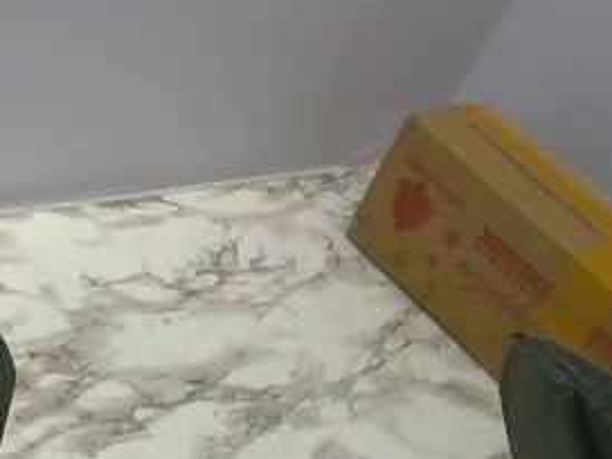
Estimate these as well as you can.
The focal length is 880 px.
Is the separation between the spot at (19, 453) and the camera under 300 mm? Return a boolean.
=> False
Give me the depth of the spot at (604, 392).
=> 114 mm.
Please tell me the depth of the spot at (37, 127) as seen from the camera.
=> 677 mm.
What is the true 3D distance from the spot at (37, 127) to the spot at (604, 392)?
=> 622 mm.
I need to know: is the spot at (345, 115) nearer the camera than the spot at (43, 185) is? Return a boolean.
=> False
